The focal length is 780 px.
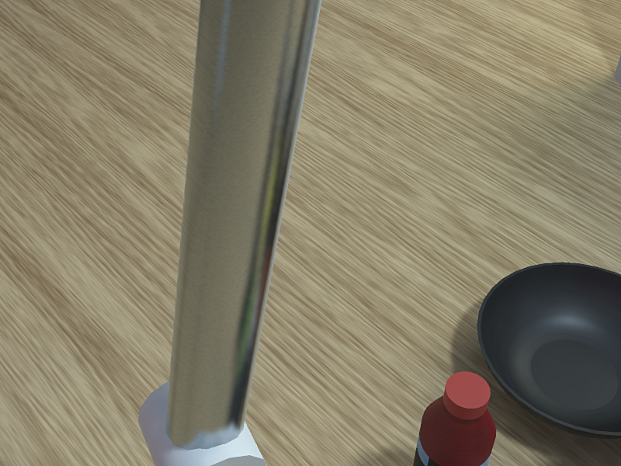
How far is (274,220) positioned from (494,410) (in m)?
0.427

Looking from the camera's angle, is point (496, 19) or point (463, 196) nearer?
point (463, 196)

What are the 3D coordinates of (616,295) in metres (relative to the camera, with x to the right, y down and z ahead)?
(0.290, 0.059, 0.738)

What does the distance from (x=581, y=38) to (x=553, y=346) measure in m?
0.606

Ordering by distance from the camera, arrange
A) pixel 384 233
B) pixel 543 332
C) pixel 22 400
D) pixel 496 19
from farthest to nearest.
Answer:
pixel 496 19 → pixel 384 233 → pixel 543 332 → pixel 22 400

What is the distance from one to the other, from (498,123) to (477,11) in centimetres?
29.9

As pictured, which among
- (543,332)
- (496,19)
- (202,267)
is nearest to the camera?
(202,267)

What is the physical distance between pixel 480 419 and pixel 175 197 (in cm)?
47.9

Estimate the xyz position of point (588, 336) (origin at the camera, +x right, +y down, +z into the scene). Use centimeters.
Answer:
(26.3, 9.8, 74.0)

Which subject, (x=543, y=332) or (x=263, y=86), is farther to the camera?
(x=543, y=332)

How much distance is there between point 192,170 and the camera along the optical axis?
0.315m

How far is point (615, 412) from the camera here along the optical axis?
67.9cm

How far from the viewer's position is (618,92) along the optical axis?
41.50 inches

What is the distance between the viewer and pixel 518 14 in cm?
121.0

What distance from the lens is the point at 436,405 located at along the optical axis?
0.547 meters

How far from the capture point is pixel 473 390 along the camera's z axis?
52.4cm

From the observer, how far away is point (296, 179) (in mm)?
914

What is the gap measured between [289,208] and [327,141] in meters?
0.133

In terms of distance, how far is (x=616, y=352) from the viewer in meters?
0.725

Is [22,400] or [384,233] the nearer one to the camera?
[22,400]

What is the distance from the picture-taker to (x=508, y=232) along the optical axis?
851mm

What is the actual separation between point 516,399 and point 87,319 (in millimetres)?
407

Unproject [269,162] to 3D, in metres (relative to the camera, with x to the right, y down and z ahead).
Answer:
(-0.016, -0.027, 0.304)
